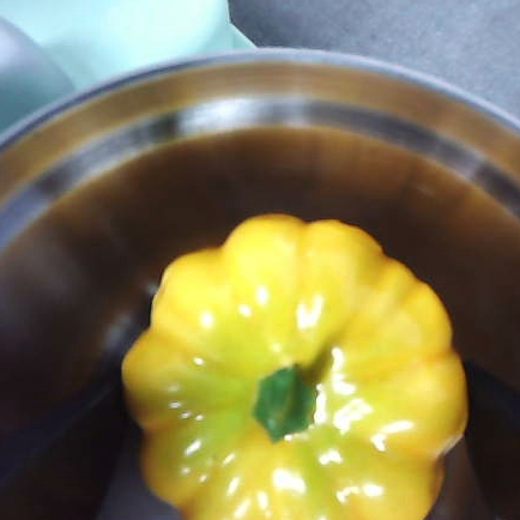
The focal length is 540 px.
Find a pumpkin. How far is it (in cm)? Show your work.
Position in the image: (294, 375)
Opposite edges: (124, 379), (464, 379)
Size in the image = 464 - 124 = 340 px
Actual size ≈ 6.5 cm
Distance from the camera = focal length × actual size / size in the image = 540 × 6.5 / 340 = 10.3 cm
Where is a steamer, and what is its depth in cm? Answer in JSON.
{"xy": [42, 258], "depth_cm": 11.2}
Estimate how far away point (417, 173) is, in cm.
11.5
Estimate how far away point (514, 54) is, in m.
0.264
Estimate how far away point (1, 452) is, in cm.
8.5
